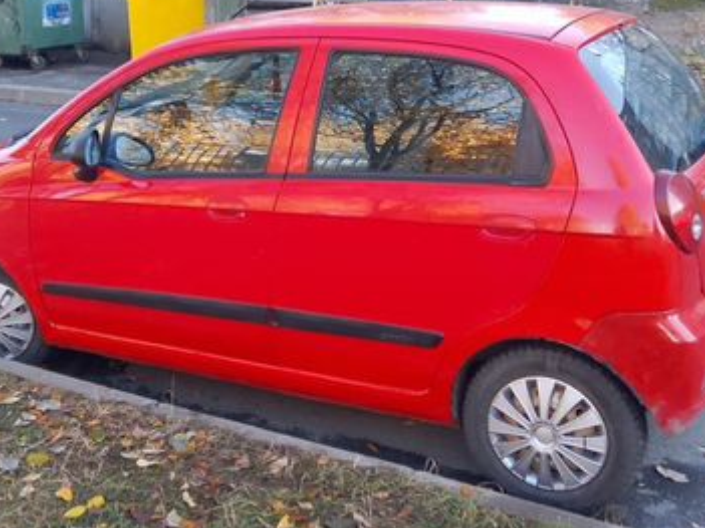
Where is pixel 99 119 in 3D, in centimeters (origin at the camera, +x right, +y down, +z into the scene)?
(-103, -59, 424)

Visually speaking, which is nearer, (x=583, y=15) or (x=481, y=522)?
(x=481, y=522)

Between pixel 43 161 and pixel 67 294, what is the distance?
22.5 inches

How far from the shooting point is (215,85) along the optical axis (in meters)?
4.05

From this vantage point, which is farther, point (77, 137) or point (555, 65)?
point (77, 137)

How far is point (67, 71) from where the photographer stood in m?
13.7

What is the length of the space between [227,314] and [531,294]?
3.91 ft

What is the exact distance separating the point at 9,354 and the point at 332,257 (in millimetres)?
1790

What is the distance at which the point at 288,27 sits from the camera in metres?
3.95

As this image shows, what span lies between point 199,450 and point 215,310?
1.93 feet

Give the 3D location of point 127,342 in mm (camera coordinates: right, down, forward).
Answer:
(-943, 329, 4396)

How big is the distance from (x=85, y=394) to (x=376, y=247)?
1.35 metres

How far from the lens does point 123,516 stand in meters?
3.37

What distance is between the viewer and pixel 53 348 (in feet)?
15.8

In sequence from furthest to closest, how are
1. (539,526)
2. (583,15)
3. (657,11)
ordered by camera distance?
1. (657,11)
2. (583,15)
3. (539,526)

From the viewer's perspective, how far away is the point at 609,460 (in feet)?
11.9

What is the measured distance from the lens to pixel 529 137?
139 inches

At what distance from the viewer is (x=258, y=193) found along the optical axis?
3871 millimetres

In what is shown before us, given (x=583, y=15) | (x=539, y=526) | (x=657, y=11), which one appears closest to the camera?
(x=539, y=526)

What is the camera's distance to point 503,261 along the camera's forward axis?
3549 millimetres

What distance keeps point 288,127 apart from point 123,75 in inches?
32.1

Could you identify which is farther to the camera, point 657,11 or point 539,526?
point 657,11

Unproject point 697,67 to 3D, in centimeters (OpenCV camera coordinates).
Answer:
(416, -239, 1309)
